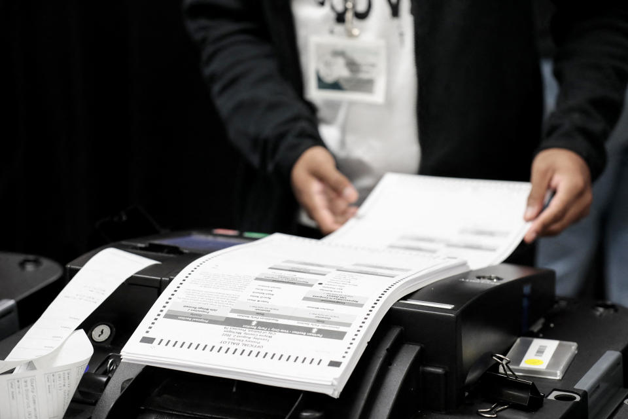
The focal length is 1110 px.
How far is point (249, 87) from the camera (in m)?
1.502
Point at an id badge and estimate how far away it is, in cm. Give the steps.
Pixel: (347, 69)
Edges: (309, 63), (386, 75)
Size in the image = sqrt((386 - 309)**2 + (75 - 63)**2) = 78 px
True size ~ 10.2 cm
Depth = focal length * true size / size in the image = 1110 * 10.2 / 78 = 145.2 cm
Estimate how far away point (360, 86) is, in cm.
144.2
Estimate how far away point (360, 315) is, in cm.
95.3
